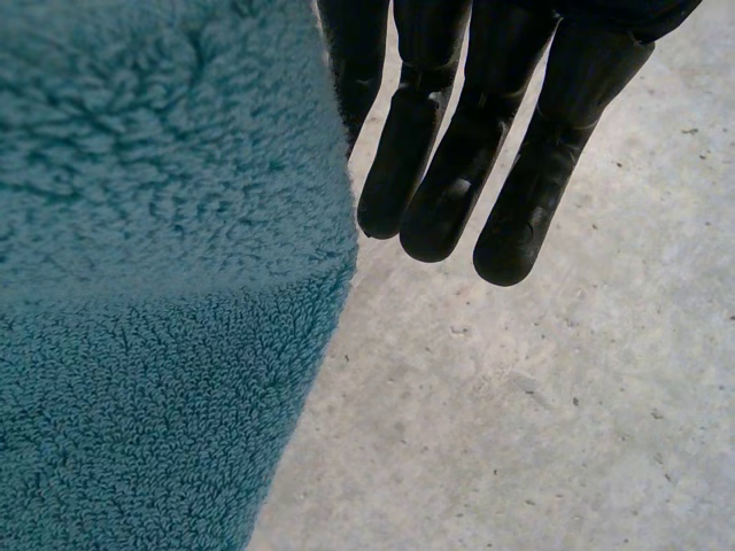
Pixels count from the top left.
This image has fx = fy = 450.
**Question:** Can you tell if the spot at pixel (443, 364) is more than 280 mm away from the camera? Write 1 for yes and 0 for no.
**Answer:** 1

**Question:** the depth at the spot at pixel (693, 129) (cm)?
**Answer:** The spot at pixel (693, 129) sits about 73.0 cm away.

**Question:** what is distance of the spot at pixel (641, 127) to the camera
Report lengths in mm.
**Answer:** About 742 mm.

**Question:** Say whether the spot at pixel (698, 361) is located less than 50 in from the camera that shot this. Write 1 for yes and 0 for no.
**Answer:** 1

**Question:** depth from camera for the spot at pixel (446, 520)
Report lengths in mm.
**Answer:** 612 mm from the camera.

